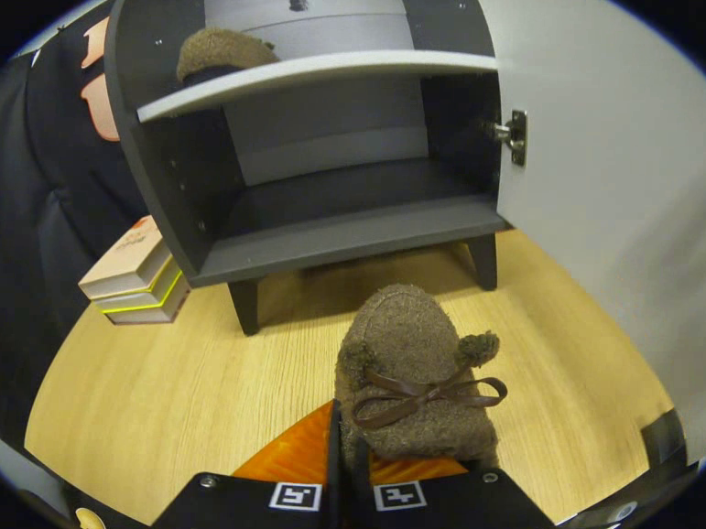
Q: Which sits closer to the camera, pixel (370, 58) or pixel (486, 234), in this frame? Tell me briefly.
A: Looks like pixel (370, 58).
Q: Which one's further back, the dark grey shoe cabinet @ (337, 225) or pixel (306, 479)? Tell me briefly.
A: The more distant is the dark grey shoe cabinet @ (337, 225).
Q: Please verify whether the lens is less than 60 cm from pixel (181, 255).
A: Yes.
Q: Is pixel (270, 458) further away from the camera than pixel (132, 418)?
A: No.
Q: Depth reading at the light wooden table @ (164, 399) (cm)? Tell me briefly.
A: 26.9 cm.
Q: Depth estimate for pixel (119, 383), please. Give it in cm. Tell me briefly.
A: It's 29.4 cm away.
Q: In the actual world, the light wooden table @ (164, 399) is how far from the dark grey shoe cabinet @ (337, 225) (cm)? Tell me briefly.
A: I'd say 30.9 cm.
